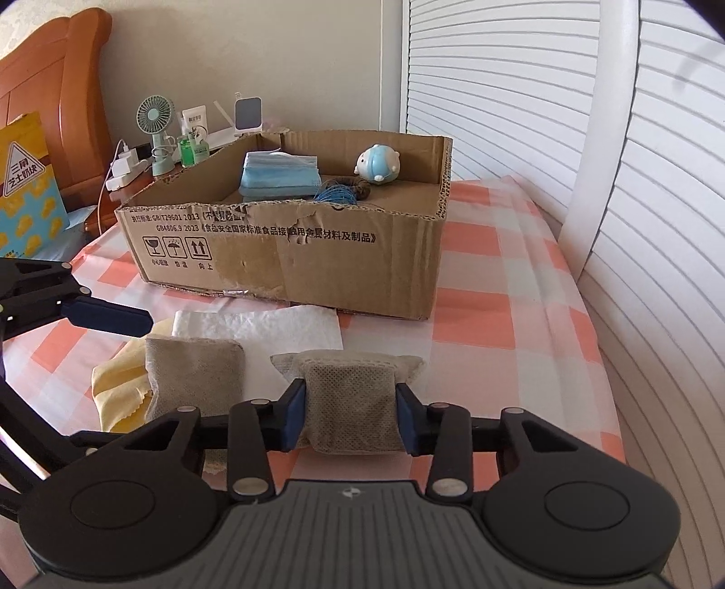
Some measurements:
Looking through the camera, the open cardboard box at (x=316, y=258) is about 20.2 centimetres away.
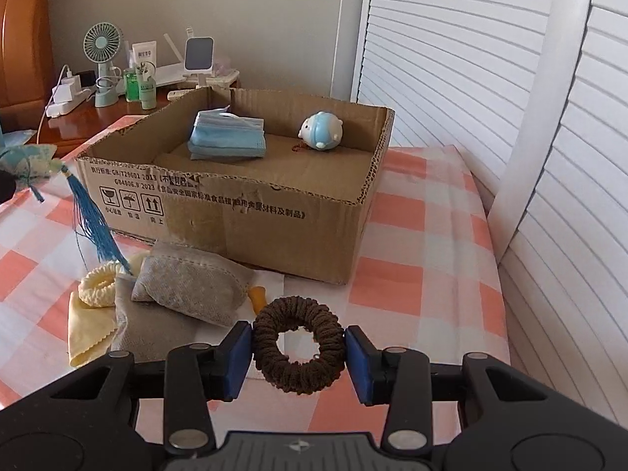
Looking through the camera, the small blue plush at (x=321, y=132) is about 41.5 centimetres away.
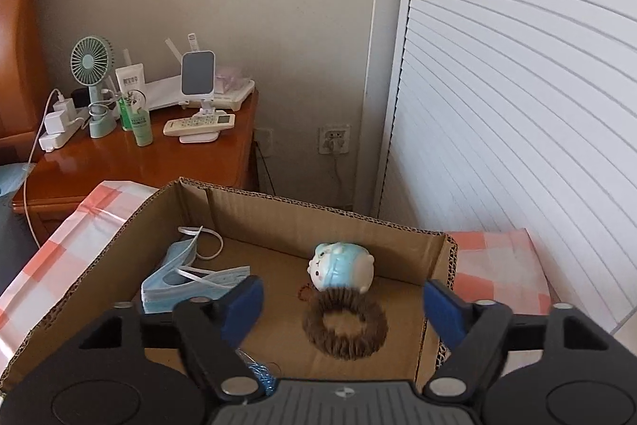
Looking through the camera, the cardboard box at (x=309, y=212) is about 28.0 centimetres away.
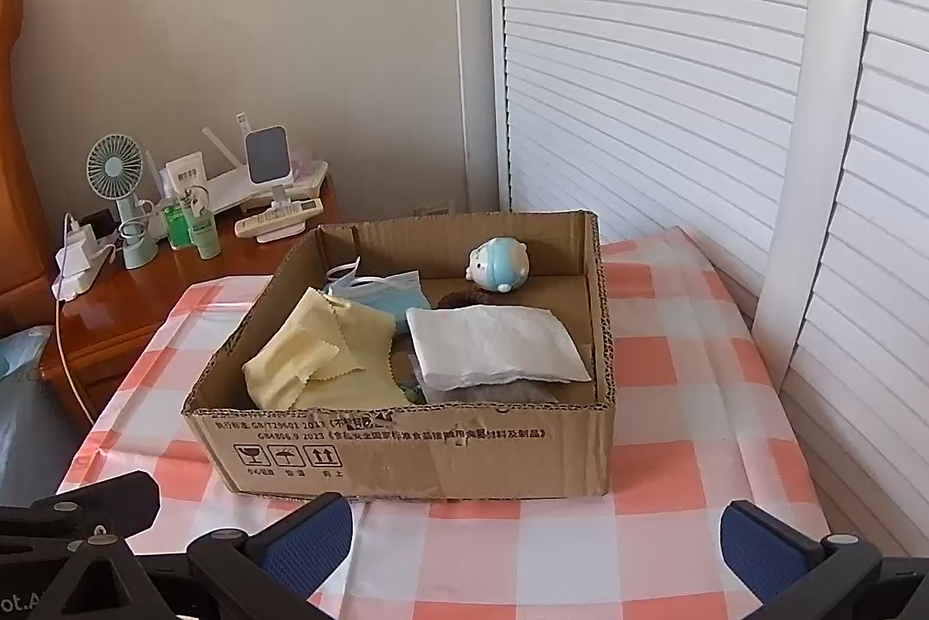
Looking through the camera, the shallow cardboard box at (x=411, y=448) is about 30.4 centimetres away.
